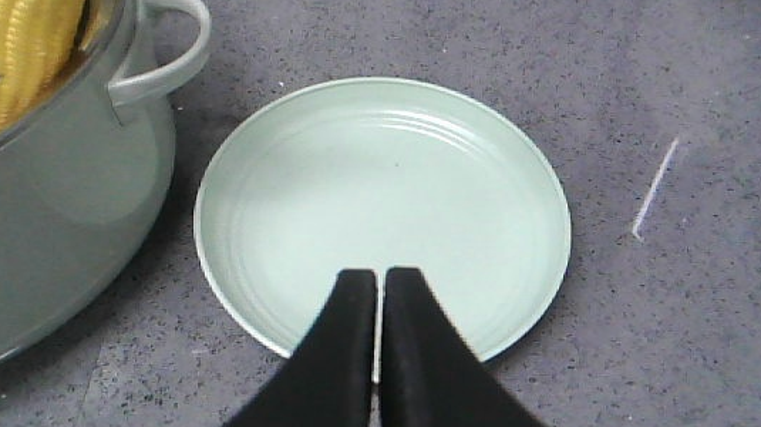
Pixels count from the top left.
Q: Going by the picture, should the corn be shifted left or right to make it more off-centre? Return JSON.
A: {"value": "left"}
Q: Suppose the image is mirrored across its vertical midline. Is the corn then left or right of centre? Return JSON.
A: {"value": "right"}
